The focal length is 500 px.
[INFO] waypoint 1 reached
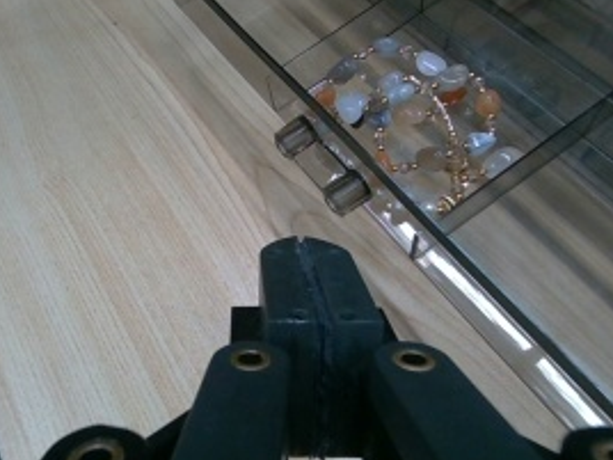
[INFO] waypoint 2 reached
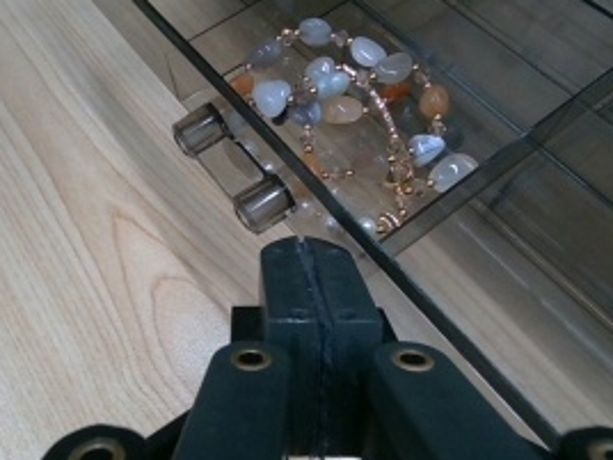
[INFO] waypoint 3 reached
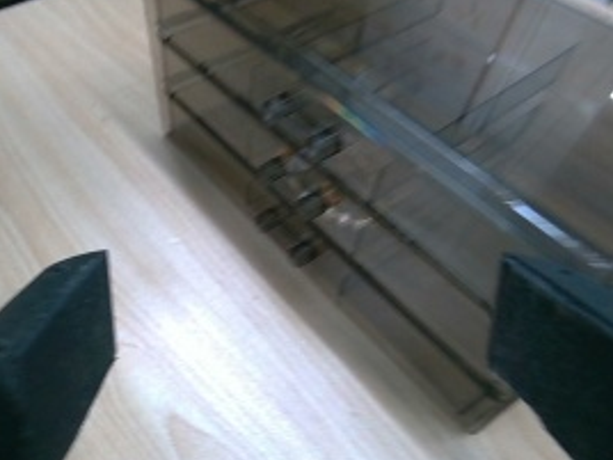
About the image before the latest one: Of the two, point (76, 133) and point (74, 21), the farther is point (74, 21).
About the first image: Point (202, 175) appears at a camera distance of 19.9 cm.
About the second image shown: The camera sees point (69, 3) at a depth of 20.7 cm.
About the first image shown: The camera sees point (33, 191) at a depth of 19.6 cm.
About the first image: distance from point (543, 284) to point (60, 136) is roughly 19.9 cm
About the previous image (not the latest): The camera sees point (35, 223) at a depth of 15.6 cm.
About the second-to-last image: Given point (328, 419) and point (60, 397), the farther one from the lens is point (60, 397).
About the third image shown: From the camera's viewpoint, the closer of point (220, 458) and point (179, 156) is point (220, 458).
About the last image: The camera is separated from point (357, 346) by 23.1 cm.
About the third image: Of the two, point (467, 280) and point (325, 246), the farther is point (325, 246).
